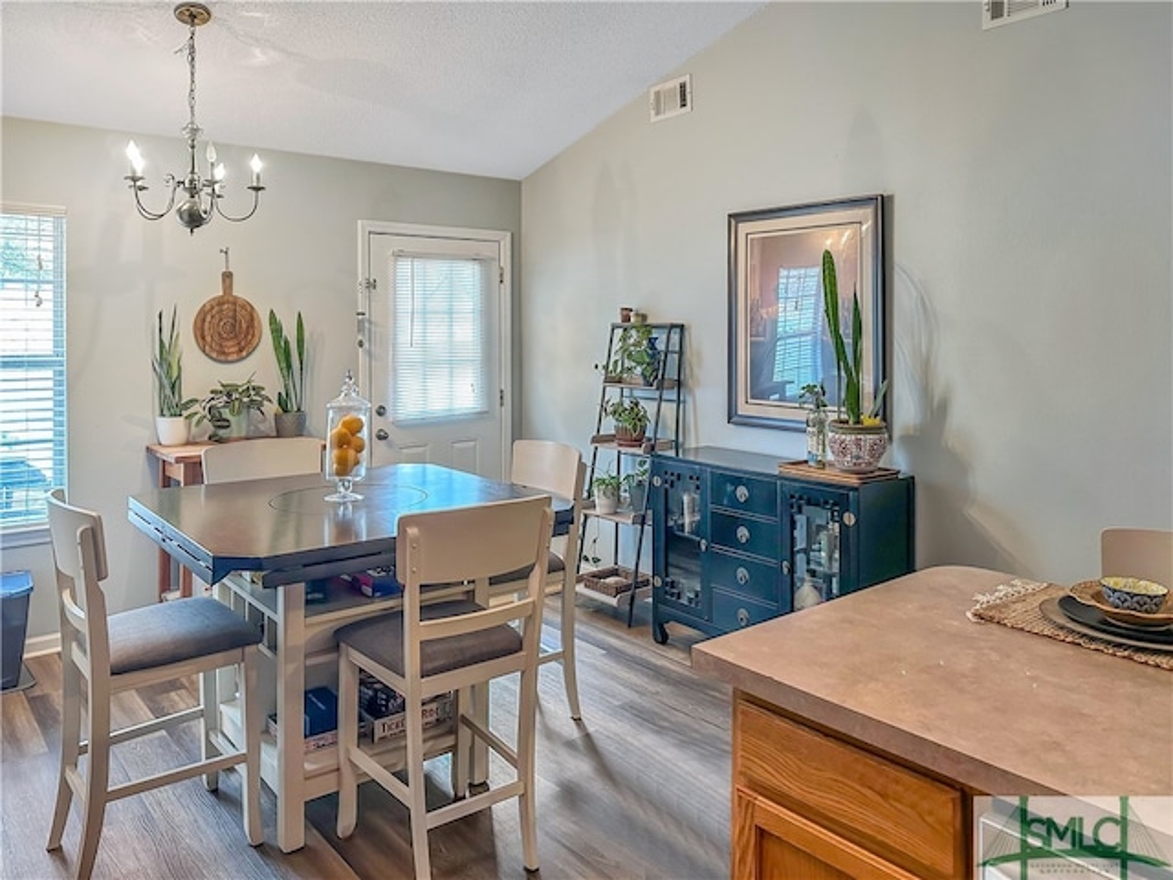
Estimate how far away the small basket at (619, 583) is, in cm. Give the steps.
Endpoints: (583, 586), (649, 575)
True size ≈ 34.1 cm
Size in the image = √((649 − 583)² + (586 − 575)²) = 67 px
Focal length ≈ 870 px
Depth = focal length × true size / size in the image = 870 × 34.1 / 67 = 442.8 cm
